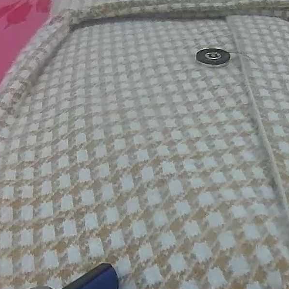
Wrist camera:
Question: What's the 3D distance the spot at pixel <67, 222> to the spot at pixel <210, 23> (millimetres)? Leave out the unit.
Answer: 256

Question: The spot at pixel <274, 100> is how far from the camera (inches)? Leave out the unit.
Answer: 8.6

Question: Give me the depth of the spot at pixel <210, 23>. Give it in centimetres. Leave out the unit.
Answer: 34.2

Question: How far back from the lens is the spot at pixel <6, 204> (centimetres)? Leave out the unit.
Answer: 17.5

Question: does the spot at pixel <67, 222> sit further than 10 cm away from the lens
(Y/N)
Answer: Y.

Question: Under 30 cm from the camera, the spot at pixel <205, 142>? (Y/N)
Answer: Y.

